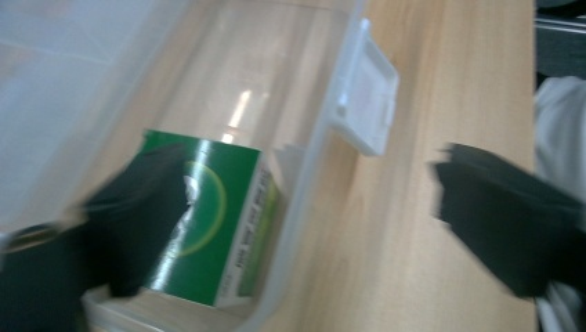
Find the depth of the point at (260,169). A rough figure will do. approx. 0.17 metres
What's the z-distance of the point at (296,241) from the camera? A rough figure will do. approx. 0.23 metres
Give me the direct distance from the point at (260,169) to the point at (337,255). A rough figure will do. approx. 0.09 metres
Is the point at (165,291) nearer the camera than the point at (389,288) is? yes
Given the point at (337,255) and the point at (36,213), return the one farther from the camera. the point at (36,213)
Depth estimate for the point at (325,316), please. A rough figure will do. approx. 0.21 metres
